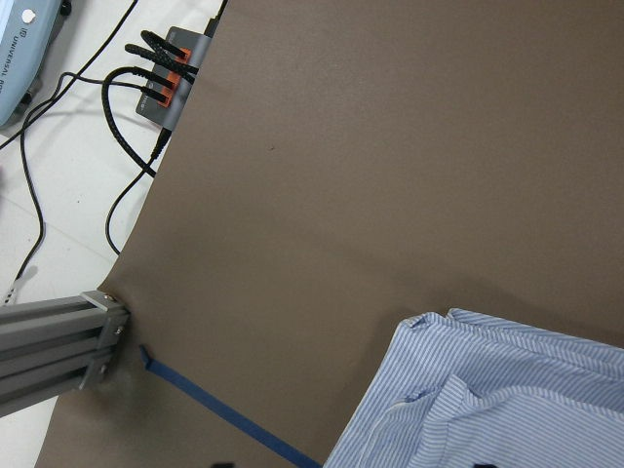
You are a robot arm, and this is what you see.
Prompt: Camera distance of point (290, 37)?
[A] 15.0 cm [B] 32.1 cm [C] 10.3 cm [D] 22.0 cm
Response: B

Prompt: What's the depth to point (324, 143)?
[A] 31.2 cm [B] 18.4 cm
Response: A

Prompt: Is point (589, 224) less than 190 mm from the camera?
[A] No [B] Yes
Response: A

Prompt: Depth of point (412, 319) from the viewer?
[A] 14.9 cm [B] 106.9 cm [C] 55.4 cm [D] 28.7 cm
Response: D

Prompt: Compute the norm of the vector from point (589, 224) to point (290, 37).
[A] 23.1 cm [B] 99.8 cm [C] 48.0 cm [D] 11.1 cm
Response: A

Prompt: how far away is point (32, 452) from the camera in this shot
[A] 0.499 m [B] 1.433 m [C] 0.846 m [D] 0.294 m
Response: A

